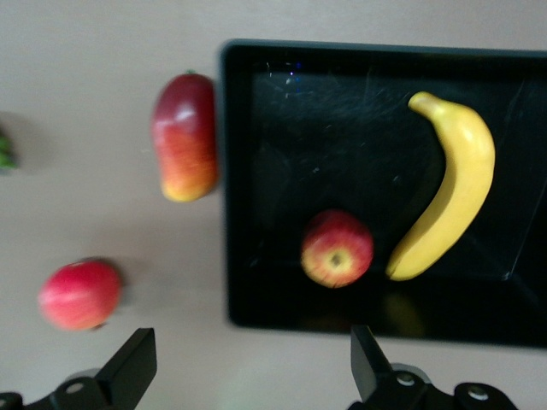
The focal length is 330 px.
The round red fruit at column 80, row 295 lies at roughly 14.1 inches from the camera.
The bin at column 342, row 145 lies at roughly 13.0 inches from the camera.
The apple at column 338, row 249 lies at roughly 12.0 inches from the camera.
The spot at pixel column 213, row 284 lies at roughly 16.2 inches from the camera.
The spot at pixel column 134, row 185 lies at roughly 14.3 inches from the camera.
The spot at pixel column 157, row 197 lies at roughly 14.5 inches from the camera.
